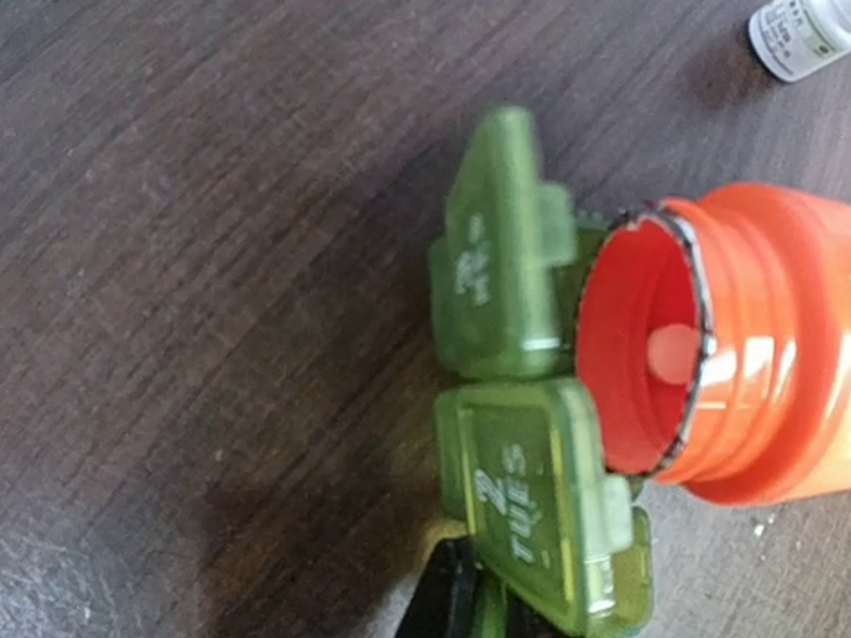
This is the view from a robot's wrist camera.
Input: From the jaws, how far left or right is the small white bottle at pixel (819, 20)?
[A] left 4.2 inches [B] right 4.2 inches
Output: B
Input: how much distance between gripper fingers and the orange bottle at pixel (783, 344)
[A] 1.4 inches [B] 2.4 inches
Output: B
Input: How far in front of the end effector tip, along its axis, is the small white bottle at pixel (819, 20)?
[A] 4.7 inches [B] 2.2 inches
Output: A
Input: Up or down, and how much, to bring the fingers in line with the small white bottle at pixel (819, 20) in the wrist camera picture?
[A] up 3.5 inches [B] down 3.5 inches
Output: A
